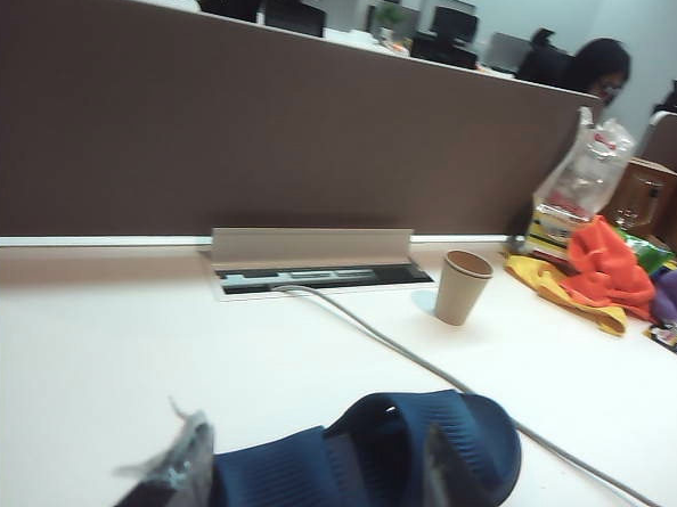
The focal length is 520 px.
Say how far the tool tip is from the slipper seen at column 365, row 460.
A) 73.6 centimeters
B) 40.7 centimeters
B)
